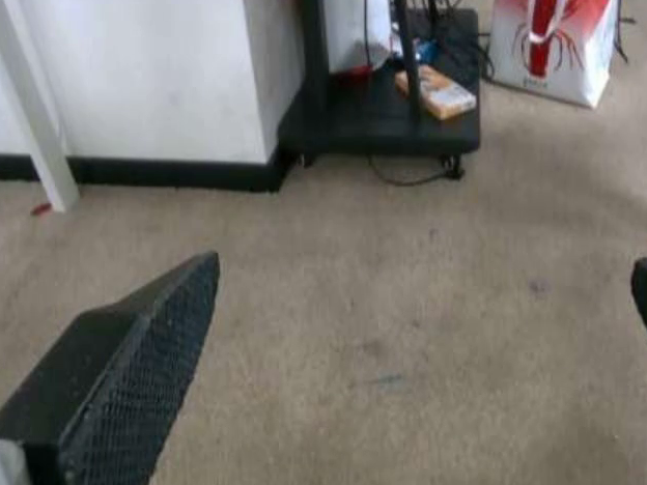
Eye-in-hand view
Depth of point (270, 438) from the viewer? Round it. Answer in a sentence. The camera is 65 centimeters from point (270, 438).
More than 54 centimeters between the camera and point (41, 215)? yes
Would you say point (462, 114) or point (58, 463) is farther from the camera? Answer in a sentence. My answer is point (462, 114).
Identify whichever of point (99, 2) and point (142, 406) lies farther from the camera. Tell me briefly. Looks like point (99, 2).
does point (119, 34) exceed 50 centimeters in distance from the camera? yes
